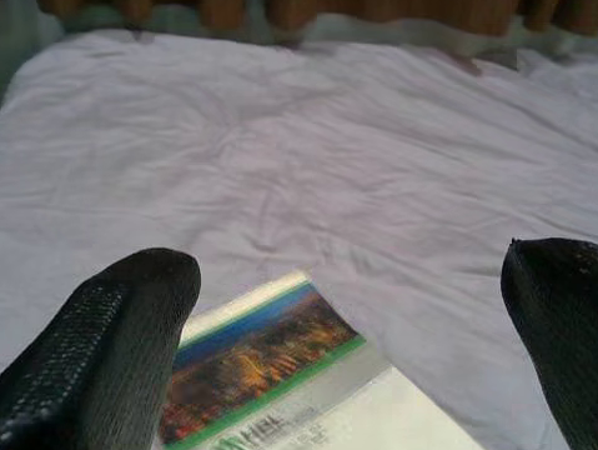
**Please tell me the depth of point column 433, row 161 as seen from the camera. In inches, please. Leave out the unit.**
30.2

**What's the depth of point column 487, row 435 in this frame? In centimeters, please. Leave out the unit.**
40.1

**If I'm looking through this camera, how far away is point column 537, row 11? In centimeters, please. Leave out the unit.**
104.3

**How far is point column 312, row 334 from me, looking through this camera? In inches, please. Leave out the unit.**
18.2

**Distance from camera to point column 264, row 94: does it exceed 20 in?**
yes

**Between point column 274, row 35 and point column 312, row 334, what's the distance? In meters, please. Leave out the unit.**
0.754

